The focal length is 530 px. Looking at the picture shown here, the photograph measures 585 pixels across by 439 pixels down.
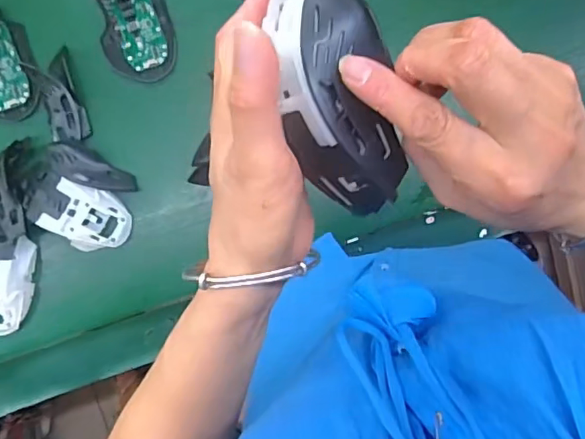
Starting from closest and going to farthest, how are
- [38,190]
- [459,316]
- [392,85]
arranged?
1. [392,85]
2. [459,316]
3. [38,190]

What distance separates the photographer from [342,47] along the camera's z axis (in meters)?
0.227

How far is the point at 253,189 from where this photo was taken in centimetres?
22.2

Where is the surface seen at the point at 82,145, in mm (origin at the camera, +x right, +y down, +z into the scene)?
(-217, -76, 575)

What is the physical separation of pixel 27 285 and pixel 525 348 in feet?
1.661

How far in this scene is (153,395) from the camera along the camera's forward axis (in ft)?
0.971

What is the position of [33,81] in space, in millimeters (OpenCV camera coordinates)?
(-263, -141, 569)

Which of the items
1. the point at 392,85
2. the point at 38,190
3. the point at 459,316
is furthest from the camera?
the point at 38,190

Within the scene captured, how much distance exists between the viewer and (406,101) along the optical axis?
216mm

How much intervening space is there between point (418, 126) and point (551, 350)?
0.358 ft

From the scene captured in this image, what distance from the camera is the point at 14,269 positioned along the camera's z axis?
0.555 meters

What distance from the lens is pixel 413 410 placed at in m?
0.233

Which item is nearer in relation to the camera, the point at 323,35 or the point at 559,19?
the point at 323,35

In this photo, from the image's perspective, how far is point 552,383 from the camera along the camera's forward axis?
0.682 feet

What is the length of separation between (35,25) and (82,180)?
0.561 feet

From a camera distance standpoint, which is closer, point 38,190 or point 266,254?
point 266,254

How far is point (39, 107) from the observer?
1.884ft

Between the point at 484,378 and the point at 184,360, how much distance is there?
0.149 meters

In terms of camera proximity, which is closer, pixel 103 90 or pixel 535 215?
pixel 535 215

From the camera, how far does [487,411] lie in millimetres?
218

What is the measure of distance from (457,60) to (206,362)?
0.606 ft

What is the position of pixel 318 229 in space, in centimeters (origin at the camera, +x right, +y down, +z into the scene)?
(3.1, 1.1, 59.7)
